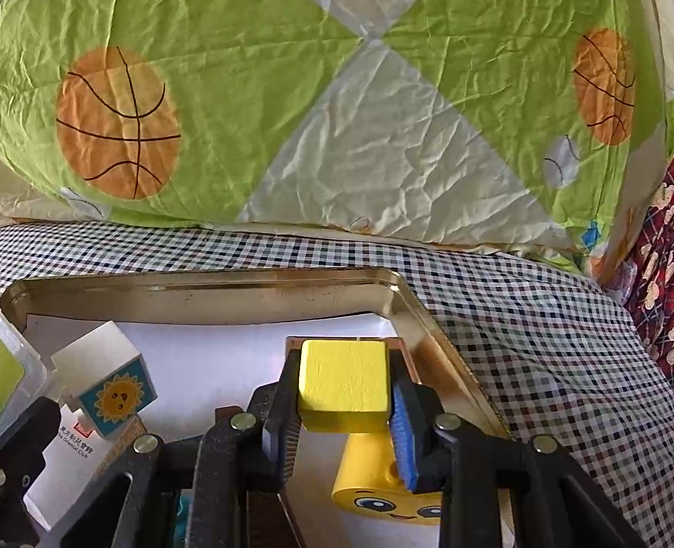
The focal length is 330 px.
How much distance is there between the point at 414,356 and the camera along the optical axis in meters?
0.203

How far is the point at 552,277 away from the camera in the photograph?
0.331 m

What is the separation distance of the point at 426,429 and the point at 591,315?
337mm

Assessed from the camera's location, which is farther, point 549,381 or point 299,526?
point 549,381

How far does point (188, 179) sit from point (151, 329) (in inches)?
6.10

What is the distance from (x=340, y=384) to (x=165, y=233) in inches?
12.29

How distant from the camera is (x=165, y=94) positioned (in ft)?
0.771

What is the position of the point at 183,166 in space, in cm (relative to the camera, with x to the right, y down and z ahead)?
(-14.6, -10.2, 27.5)

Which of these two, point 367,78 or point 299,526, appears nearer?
point 299,526

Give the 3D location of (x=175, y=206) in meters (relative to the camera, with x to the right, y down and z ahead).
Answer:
(-0.164, -0.068, 0.300)

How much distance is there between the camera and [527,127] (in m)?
0.285

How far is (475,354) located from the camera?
0.232 metres

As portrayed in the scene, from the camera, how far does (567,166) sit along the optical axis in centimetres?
31.0

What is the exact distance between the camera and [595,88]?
253 millimetres

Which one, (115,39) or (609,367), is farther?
(609,367)

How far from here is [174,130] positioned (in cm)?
25.5

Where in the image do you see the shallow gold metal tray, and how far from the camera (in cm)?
(199,299), 19.9 cm

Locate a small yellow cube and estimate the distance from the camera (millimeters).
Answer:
(343, 375), 99 millimeters

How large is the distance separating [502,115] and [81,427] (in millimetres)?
412
